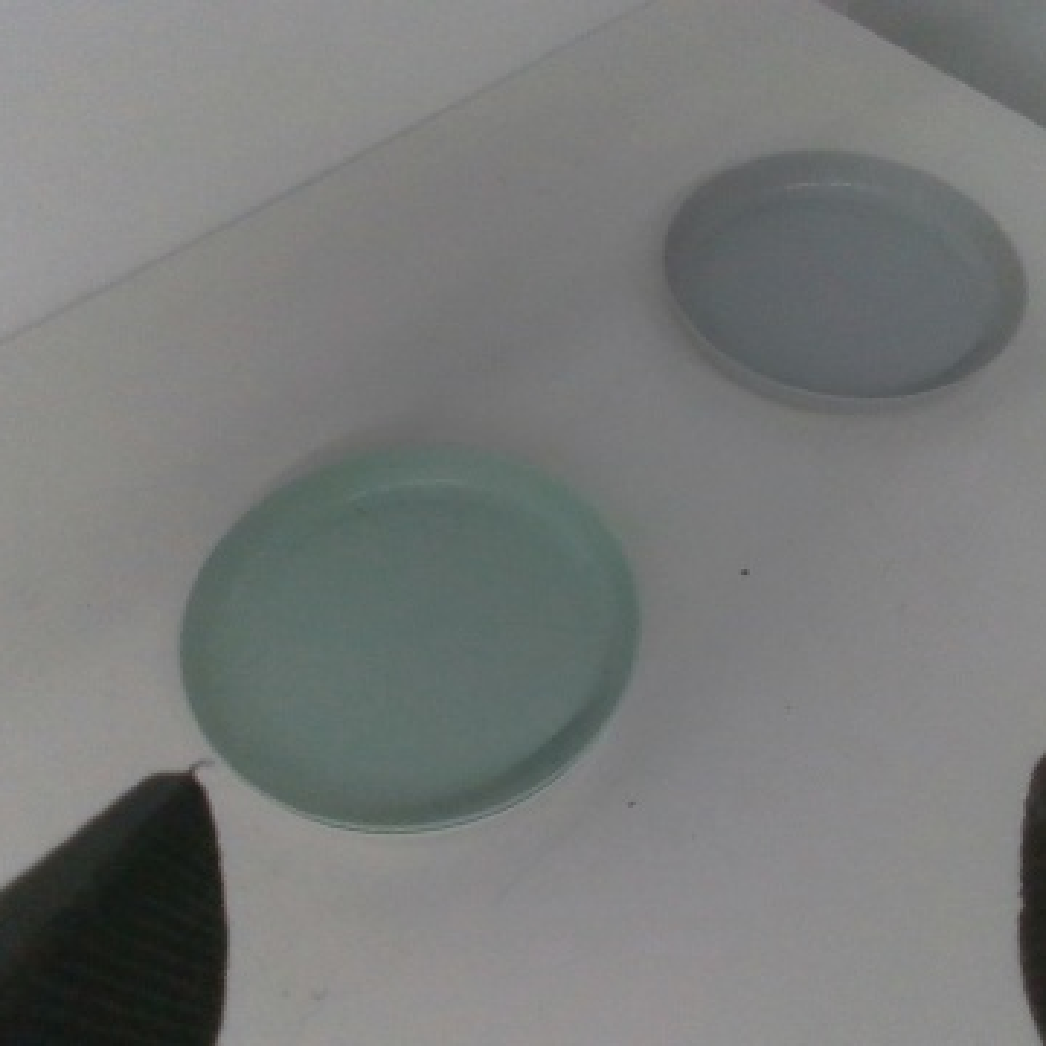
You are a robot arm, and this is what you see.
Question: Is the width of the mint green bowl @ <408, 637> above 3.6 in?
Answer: yes

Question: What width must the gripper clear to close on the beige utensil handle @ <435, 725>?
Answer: not visible

